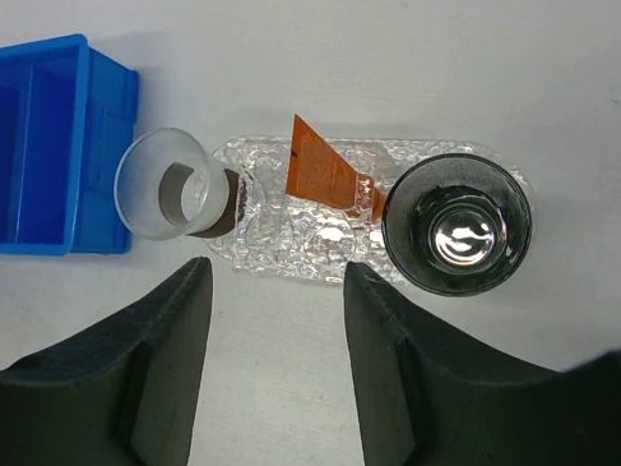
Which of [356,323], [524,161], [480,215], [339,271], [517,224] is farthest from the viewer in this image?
[339,271]

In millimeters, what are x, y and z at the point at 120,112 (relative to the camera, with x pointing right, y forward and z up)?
(-187, 478, 118)

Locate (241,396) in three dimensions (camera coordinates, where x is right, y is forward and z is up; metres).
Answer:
(-0.061, 0.446, -0.143)

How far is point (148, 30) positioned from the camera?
50.8 centimetres

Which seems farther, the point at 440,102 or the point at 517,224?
the point at 440,102

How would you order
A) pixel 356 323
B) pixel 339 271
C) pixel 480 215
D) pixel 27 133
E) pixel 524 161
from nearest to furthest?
pixel 356 323 → pixel 480 215 → pixel 524 161 → pixel 339 271 → pixel 27 133

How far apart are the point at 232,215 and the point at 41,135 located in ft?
0.805

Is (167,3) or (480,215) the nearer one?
(480,215)

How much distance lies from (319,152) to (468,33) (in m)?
0.197

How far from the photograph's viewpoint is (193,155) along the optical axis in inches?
15.14

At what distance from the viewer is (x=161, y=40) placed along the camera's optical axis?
1.647 ft

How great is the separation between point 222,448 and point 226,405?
1.48 inches

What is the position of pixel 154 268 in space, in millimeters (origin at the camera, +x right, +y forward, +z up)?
(-152, 484, -35)

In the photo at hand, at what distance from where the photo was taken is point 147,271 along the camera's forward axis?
48.7cm

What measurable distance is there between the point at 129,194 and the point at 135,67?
206 millimetres

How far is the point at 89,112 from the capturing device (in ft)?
1.422

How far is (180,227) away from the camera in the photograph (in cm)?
39.2

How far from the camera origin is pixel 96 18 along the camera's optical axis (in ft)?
1.746

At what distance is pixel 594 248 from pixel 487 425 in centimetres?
36.6

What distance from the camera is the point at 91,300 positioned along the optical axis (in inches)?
19.93

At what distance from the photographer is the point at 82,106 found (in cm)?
42.6

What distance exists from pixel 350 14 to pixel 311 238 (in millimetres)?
201

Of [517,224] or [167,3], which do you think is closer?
[517,224]
